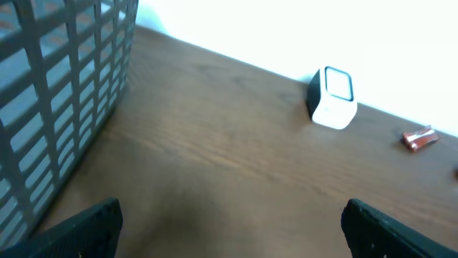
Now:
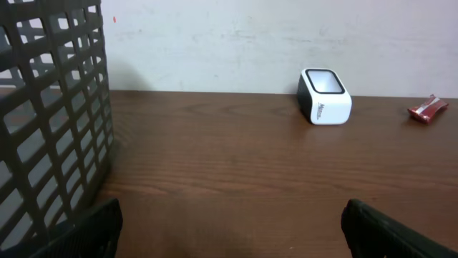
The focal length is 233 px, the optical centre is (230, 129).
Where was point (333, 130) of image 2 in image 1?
[329, 132]
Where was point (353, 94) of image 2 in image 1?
[361, 101]
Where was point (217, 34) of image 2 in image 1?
out of view
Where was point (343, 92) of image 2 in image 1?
[351, 99]
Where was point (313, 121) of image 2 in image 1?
[313, 119]
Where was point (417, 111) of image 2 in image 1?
[409, 138]
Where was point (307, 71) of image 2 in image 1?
[326, 68]
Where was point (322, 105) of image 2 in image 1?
[327, 108]
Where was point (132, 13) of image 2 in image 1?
out of view
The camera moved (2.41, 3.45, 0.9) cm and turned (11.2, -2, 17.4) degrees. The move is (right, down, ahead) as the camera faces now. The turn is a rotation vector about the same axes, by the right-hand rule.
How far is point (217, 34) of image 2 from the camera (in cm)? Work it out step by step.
Same point in image 1: out of view, so can't triangulate
Estimated depth ≈ 54.2 cm
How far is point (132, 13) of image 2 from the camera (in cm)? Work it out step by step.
Same point in image 1: out of view, so can't triangulate
Estimated depth ≈ 50.7 cm
